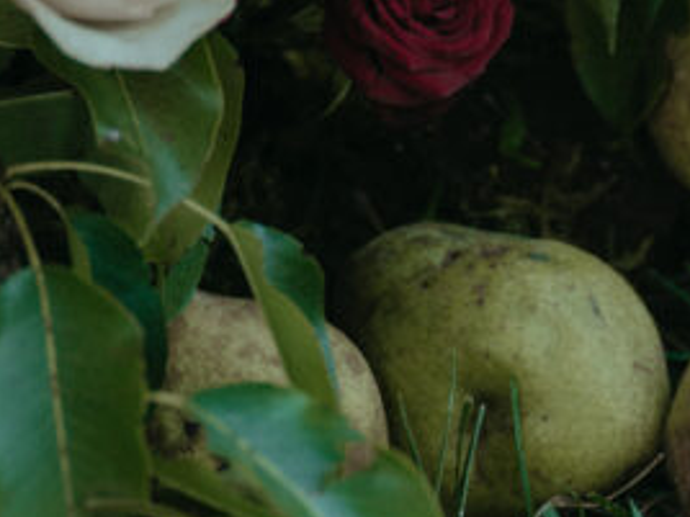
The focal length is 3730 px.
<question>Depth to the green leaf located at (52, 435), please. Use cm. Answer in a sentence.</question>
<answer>From the viewpoint of this photo, the green leaf located at (52, 435) is 66.0 cm away.</answer>
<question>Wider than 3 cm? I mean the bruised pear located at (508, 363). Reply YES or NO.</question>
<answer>YES</answer>
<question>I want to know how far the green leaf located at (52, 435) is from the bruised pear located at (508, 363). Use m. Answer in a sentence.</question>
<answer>Measured in 3D, the distance from the green leaf located at (52, 435) to the bruised pear located at (508, 363) is 0.152 m.</answer>
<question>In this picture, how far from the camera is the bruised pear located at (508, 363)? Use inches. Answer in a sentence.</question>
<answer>Seen from the camera, the bruised pear located at (508, 363) lies at a depth of 31.1 in.</answer>
